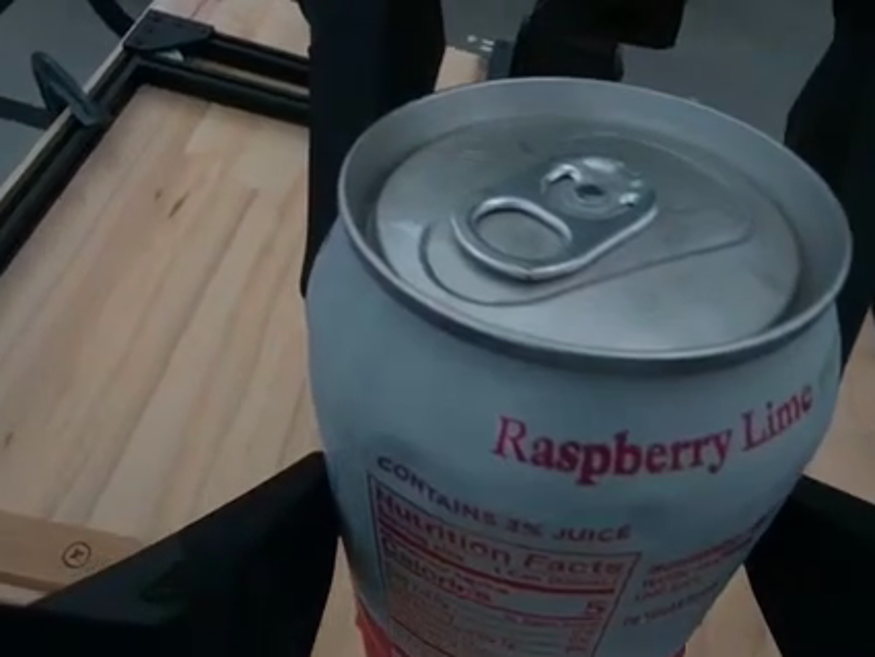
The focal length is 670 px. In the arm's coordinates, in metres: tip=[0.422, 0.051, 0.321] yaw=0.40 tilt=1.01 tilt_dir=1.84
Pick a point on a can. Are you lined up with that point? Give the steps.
Can: at (581, 266)
Going straight down, the gripper lands at: (553, 492)
Gap right in the image ~ -0.012 m (measured parallel to the ground, though from here the point appears right of the landing spot)
Gap up in the image ~ -0.003 m
Image right, in the arm's axes = (cos(yaw), sin(yaw)) = (cos(0.40), sin(0.40)) = (0.921, 0.389)
Image up, in the arm's axes = (-sin(yaw), cos(yaw)) = (-0.389, 0.921)
Move = gap right * image right + gap up * image up = -0.012 * (0.921, 0.389) + (-0.003) * (-0.389, 0.921) = (-0.010, -0.007) m
Goal = tip + move = (0.422, 0.051) + (-0.010, -0.007) = (0.412, 0.044) m
Length of the move = sqrt((-0.010)**2 + (-0.007)**2) = 0.012 m
Lined up (within 0.02 m)? 0.012 < 0.02, so yes
